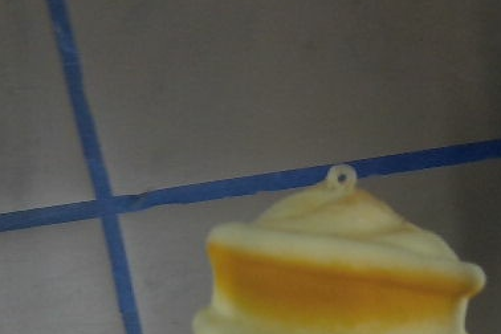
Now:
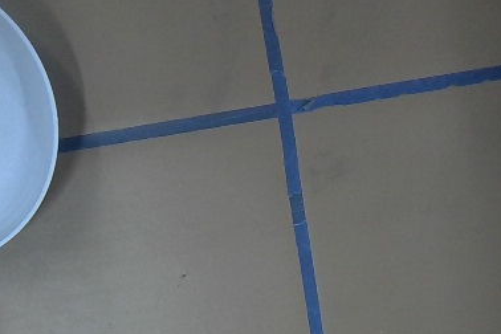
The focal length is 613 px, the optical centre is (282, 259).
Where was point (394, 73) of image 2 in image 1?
[248, 164]
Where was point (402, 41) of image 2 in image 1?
[257, 123]
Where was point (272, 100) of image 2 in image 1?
[91, 195]
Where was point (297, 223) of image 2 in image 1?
out of view
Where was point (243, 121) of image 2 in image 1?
[57, 222]
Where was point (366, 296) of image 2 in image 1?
out of view
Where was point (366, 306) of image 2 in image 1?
out of view
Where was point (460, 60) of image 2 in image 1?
[337, 147]
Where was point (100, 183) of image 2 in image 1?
out of view
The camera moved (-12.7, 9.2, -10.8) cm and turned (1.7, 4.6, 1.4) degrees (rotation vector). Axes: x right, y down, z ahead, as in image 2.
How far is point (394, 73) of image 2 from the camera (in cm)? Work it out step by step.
Same point in image 1: (248, 164)
Lens distortion: small
Corrected for the turn = (248, 164) rotated by (-1.7, -4.6, -1.4) degrees = (196, 183)
Shift in x = 196 − 394 = -198 px
Pixels from centre = 196 − 282 = -86 px
Depth = (focal length × move right − pixels from centre × move ahead) / shift = (613 × (-12.7) − (-86) × (-10.8)) / (-198) = (-7785.1 − 928.8) / (-198) = -8713.9 / (-198) = 44.0 cm
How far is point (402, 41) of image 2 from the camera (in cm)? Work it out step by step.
Same point in image 1: (257, 123)
Lens distortion: small
Corrected for the turn = (257, 123) rotated by (-1.7, -4.6, -1.4) degrees = (205, 142)
Shift in x = 205 − 402 = -197 px
Pixels from centre = 205 − 282 = -77 px
Depth = (focal length × move right − pixels from centre × move ahead) / shift = (613 × (-12.7) − (-77) × (-10.8)) / (-197) = (-7785.1 − 831.6) / (-197) = -8616.7 / (-197) = 43.7 cm
